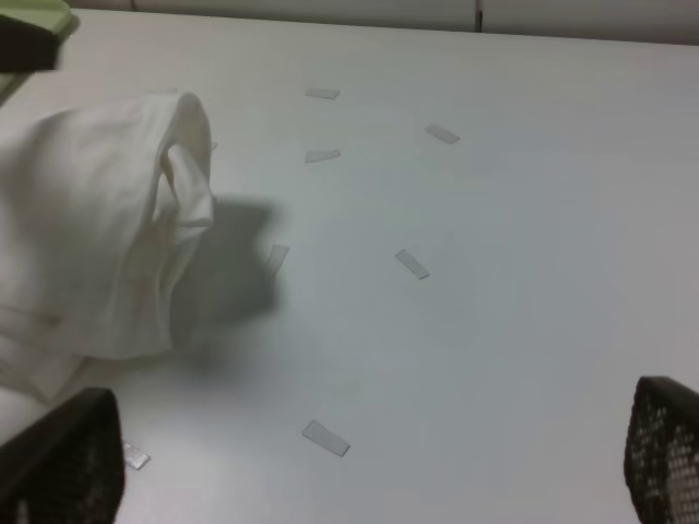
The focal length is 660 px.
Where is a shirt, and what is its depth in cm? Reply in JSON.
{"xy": [99, 241], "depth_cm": 36.5}
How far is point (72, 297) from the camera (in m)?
0.373
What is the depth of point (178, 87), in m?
0.656
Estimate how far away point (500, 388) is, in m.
0.399
